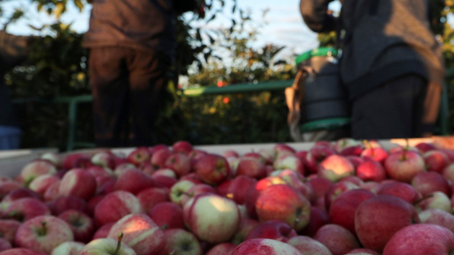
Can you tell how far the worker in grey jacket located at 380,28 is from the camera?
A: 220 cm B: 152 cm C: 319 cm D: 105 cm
A
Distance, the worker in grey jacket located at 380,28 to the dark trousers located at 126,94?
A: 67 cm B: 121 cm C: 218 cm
B
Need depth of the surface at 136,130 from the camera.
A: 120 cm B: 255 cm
B
